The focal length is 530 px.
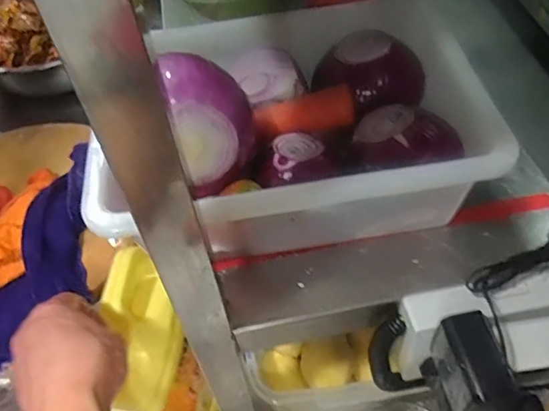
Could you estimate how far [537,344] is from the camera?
334 millimetres

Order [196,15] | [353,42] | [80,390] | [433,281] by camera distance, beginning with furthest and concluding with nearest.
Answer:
[196,15] → [353,42] → [433,281] → [80,390]

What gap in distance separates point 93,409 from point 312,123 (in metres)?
0.241

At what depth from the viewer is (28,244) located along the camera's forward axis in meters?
0.672

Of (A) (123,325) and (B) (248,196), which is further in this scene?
(A) (123,325)

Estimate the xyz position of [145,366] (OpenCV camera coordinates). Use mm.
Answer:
(-114, 143, 471)

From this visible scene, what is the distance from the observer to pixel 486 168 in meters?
0.327

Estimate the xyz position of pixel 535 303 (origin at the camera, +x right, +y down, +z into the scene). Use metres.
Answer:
(0.176, 0.066, 0.358)

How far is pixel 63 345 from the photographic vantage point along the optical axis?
1.148ft

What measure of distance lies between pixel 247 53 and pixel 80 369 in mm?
272

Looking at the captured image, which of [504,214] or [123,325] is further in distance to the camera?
[123,325]

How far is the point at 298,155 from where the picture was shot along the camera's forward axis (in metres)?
0.372

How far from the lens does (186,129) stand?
0.334 metres

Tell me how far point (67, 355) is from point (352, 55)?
0.986 feet

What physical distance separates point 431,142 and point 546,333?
14.3cm

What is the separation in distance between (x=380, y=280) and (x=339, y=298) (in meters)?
0.032

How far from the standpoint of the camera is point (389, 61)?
41.0 centimetres

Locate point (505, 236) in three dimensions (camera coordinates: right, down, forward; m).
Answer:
(0.174, 0.023, 0.398)

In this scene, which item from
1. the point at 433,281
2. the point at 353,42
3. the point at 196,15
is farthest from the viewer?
the point at 196,15

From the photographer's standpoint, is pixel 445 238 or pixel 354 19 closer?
pixel 445 238

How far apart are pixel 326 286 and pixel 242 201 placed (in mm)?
102

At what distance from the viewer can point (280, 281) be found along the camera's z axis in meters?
0.392

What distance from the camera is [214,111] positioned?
1.093 ft
